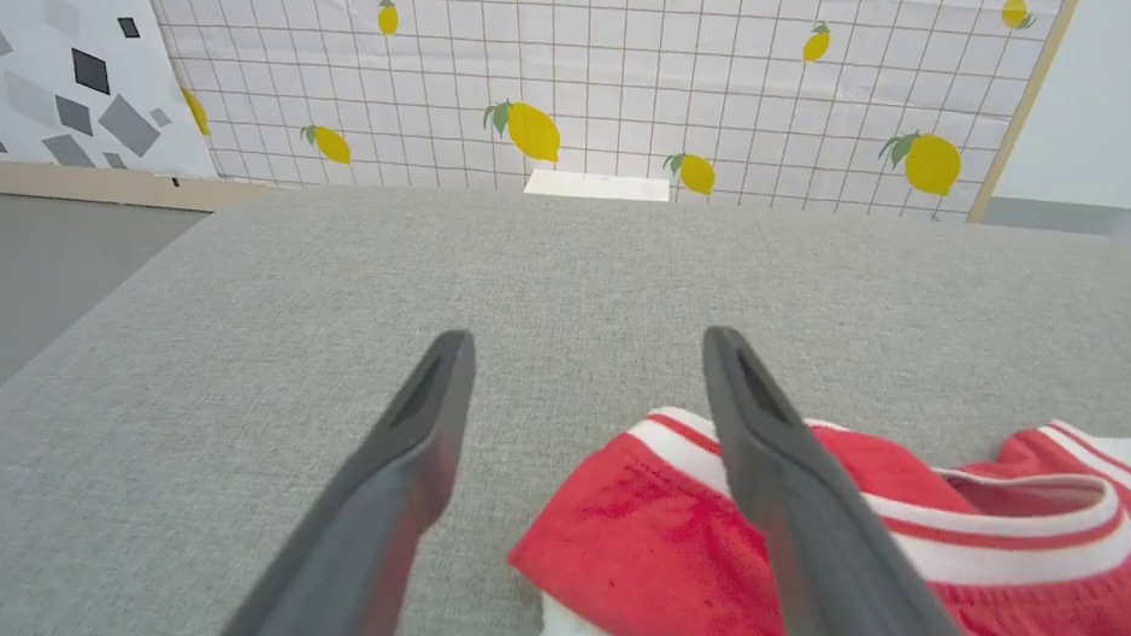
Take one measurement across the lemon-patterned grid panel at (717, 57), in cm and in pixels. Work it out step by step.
Actual size ≈ 125.5 cm
Opposite edges: (170, 57), (1049, 57)
Size in pixels = 1049 - 170 = 879 px
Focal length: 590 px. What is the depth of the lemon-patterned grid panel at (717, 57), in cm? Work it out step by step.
Distance from the camera = focal length * actual size / size in pixels = 590 * 125.5 / 879 = 84.2 cm
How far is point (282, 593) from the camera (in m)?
0.06
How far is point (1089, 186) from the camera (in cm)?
100.6
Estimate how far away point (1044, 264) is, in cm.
34.6
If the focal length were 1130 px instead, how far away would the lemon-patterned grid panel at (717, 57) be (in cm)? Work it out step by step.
Distance from the camera = focal length * actual size / size in pixels = 1130 * 125.5 / 879 = 161.3 cm
